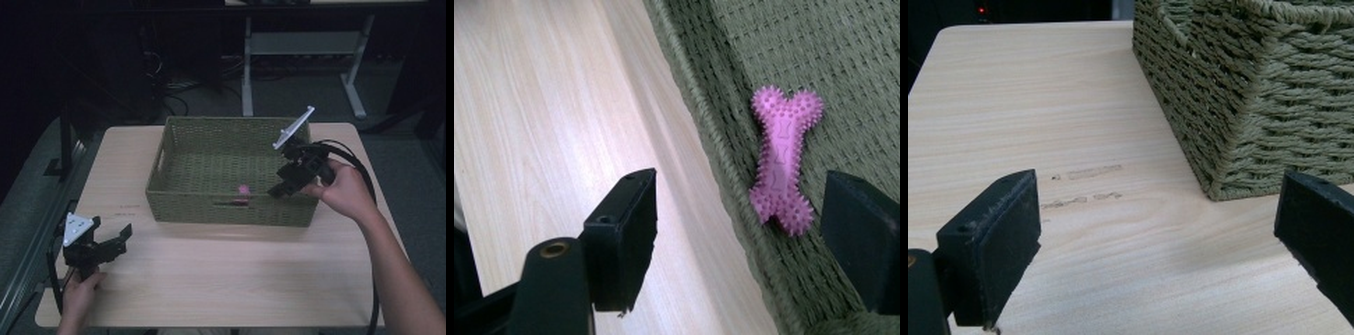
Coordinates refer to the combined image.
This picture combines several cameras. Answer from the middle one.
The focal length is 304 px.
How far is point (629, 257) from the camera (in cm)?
7.5
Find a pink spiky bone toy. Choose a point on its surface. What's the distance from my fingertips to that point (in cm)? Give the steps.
Where the fingertips would meet: at (734, 185), depth: about 11.2 cm
Pink spiky bone toy: at (785, 164), depth: about 23.2 cm
Ahead = object depth - fingertip depth = 23.2 - 11.2 = 12.0 cm
Right of the fingertips: about 4.8 cm
Down from the fingertips: about -0.9 cm
Distance = sqrt(ahead^2 + right^2 + down^2) = sqrt(12.0^2 + 4.8^2 + (-0.9)^2) = 13.0 cm
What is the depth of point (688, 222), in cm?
26.0
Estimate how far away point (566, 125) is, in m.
0.29
